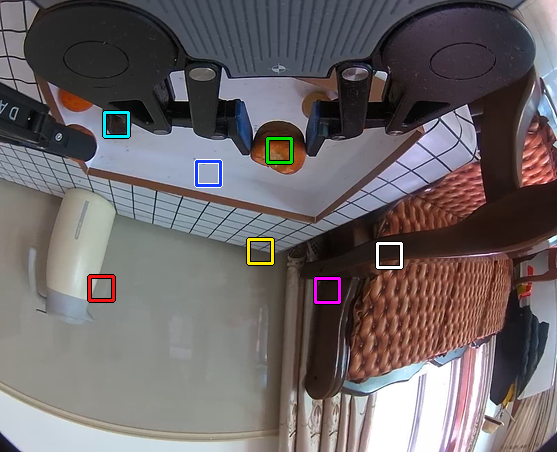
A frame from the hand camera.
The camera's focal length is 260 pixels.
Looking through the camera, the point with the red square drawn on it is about 49.9 cm away.
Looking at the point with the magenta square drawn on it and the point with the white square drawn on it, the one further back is the point with the magenta square drawn on it.
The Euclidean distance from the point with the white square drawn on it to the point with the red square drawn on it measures 63.5 cm.
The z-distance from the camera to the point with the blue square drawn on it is 33.0 cm.
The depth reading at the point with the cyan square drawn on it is 20.9 cm.
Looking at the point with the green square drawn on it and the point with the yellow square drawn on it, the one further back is the point with the yellow square drawn on it.
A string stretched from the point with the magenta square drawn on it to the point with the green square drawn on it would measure 57.9 cm.
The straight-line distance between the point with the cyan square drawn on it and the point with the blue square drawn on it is 14.3 cm.
